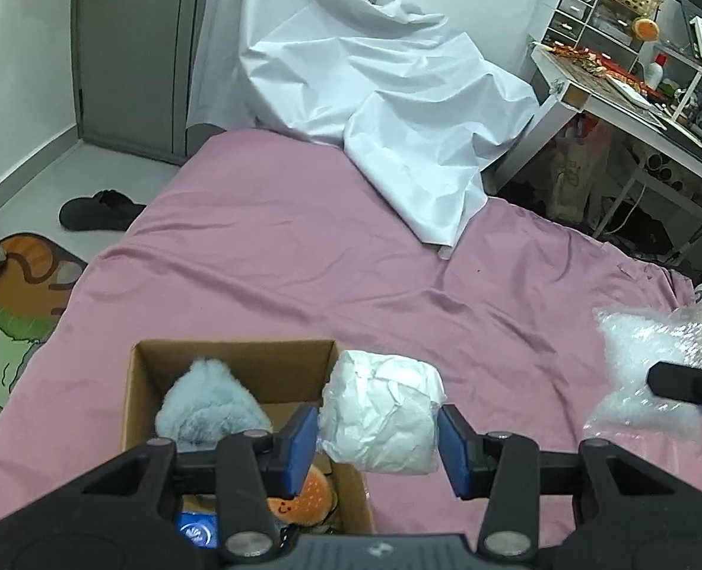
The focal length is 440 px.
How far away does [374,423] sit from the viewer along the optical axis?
0.136 metres

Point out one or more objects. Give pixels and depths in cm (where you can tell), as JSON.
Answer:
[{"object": "white sheet", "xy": [372, 86], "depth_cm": 77.4}, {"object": "orange plush", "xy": [313, 498]}, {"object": "open cardboard box", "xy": [232, 356], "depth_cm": 32.6}, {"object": "slipper", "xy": [99, 207], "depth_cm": 110.7}, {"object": "cluttered desk", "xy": [680, 110], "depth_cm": 70.0}, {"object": "pale blue fluffy toy", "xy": [209, 403], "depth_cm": 28.8}]

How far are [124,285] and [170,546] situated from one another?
45.0cm

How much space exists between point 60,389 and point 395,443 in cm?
36.1

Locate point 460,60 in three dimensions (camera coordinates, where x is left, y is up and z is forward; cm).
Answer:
(-21.0, 45.0, 78.1)

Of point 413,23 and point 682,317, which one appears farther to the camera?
point 413,23

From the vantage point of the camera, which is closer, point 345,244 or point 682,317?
point 682,317

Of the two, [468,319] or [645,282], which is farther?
[645,282]

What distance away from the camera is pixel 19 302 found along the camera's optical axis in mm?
901

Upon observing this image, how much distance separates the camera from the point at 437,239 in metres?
0.574

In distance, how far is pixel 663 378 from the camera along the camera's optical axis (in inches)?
6.96

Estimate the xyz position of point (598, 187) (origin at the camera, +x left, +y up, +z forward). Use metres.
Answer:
(-0.611, 0.252, 0.964)

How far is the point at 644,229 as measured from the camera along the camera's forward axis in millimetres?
1057

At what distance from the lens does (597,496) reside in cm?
6.5

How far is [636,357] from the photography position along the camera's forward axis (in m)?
0.196

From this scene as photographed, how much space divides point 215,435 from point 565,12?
3.252 feet

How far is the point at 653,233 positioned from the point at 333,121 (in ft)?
3.194

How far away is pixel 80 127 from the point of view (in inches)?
54.59
